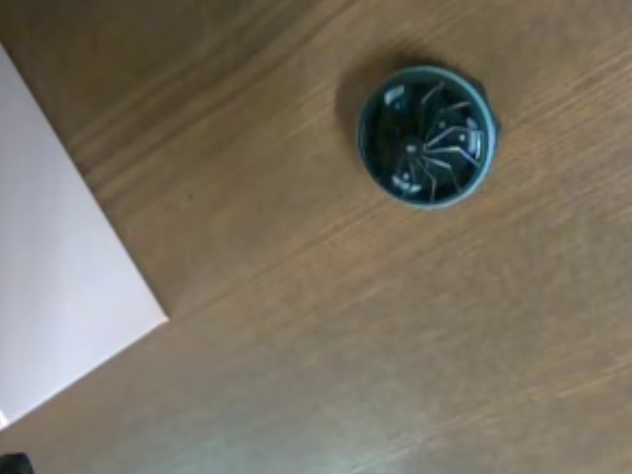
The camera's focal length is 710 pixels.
Does the spot at (x=79, y=40) lie farther from the camera than the spot at (x=502, y=129)?
=> Yes
does the spot at (x=522, y=111) sit closer to the lens than the spot at (x=168, y=418) does
=> Yes
Checking: how far is the spot at (x=268, y=107) from my camera right now (millimetres)? A rough figure will do. Leave out the unit.
=> 305
Can you tell how far the spot at (x=31, y=357) is from the camera (millimetres)? A rough figure will do. Leave out the unit.
=> 290
